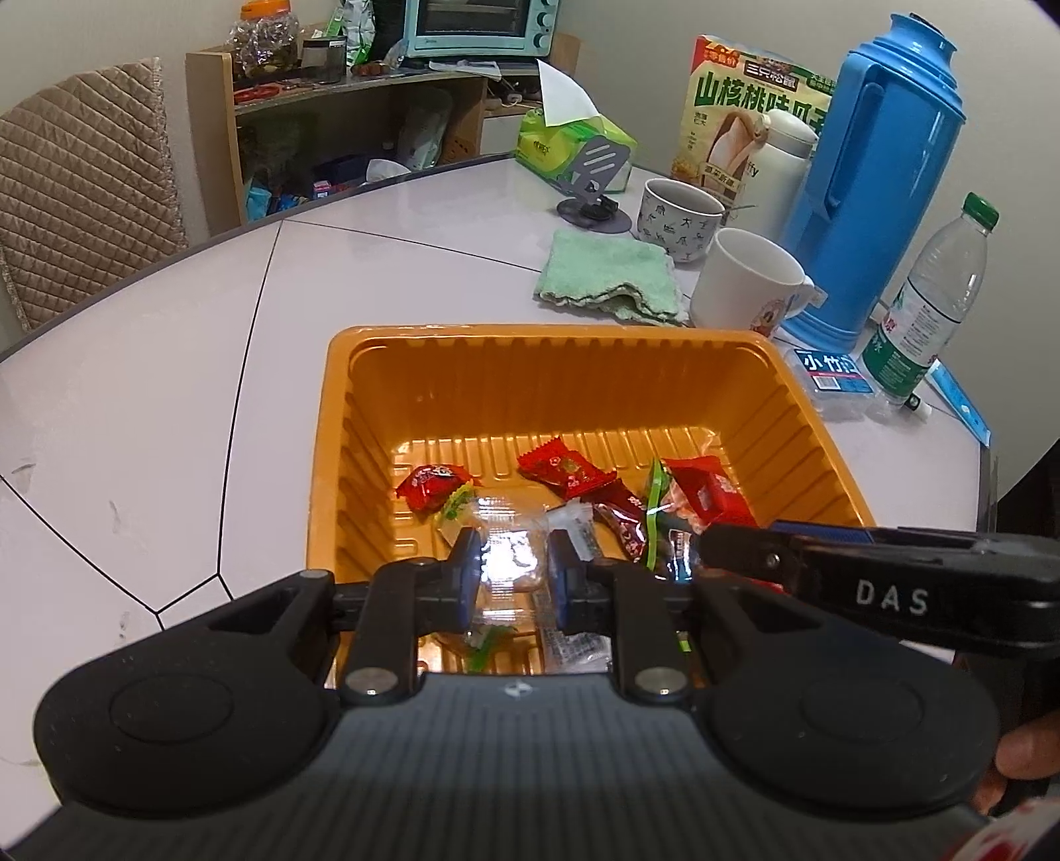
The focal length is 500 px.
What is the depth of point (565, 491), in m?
0.259
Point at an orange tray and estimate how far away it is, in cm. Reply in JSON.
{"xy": [469, 396], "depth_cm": 27.8}
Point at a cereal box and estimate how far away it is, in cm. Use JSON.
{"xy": [734, 85], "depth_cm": 43.9}
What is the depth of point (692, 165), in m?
0.528
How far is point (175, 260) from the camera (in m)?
0.387
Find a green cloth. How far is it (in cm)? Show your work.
Pixel: (620, 276)
Edge pixels: (549, 259), (678, 291)
Size in the image = sqrt((678 - 549)**2 + (291 - 259)**2) = 133 px
True size ~ 11.4 cm
Distance from the camera = focal length * true size / size in the image = 500 * 11.4 / 133 = 42.9 cm
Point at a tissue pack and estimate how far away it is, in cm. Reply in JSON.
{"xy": [546, 150], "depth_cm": 55.6}
